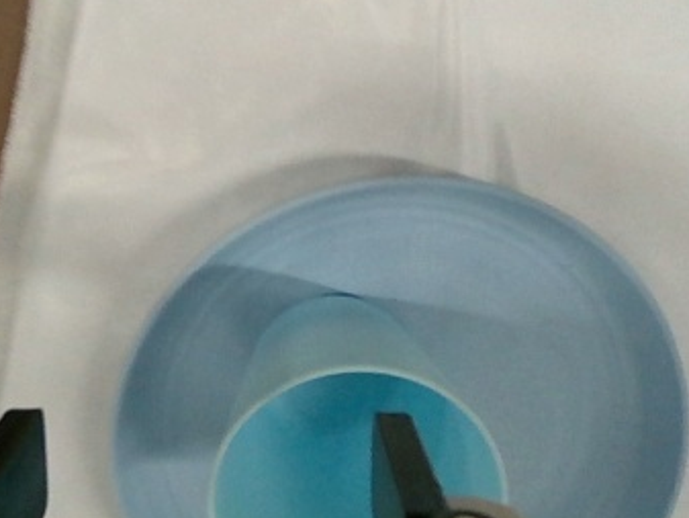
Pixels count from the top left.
[request] What is the depth value of the plate near 579,291?
[reply] 28.8 cm
[request] Would the spot at pixel 307,355 be farther from the viewpoint than the spot at pixel 653,191? Return a boolean.
[reply] false
